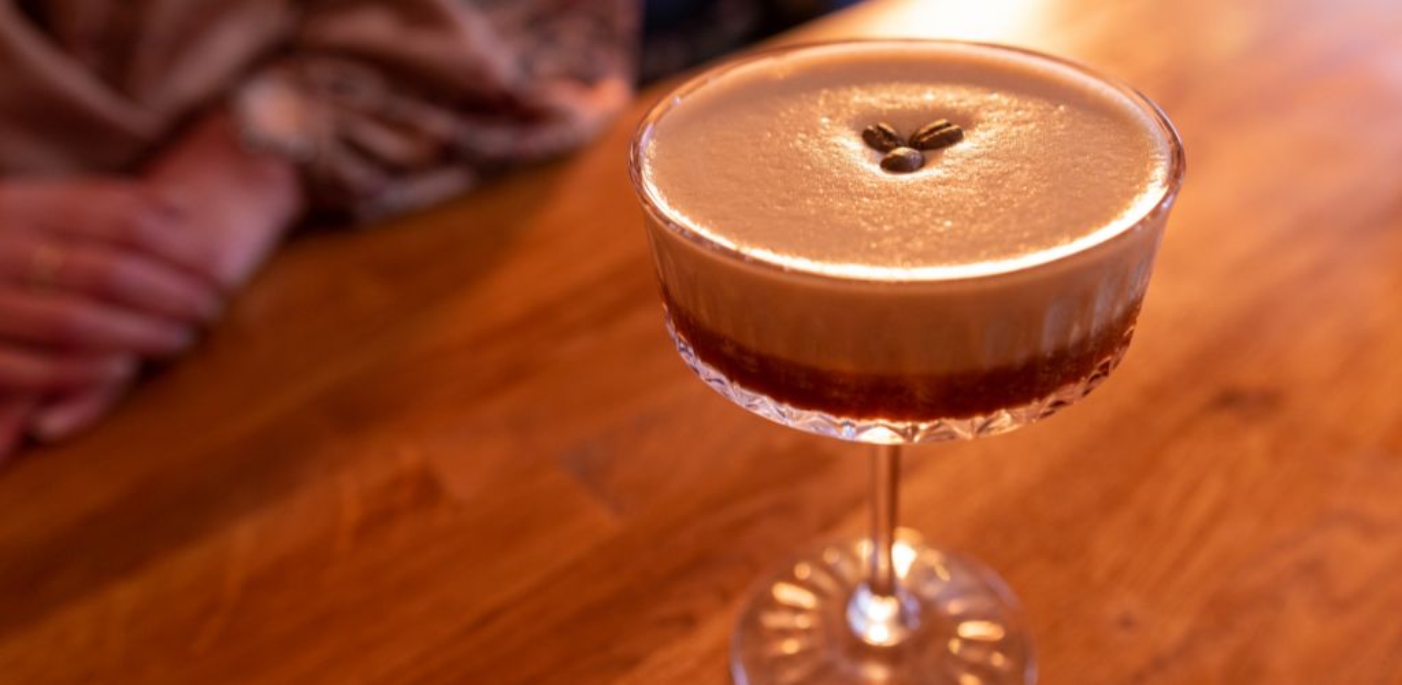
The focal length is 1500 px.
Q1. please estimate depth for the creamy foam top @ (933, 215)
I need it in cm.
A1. Approximately 25.5 cm.

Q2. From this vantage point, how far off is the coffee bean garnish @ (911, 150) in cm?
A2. Approximately 26.8 cm.

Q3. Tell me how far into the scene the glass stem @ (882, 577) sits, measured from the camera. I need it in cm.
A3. Approximately 33.9 cm.

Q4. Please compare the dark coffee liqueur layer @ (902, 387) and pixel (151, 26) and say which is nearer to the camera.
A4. The dark coffee liqueur layer @ (902, 387).

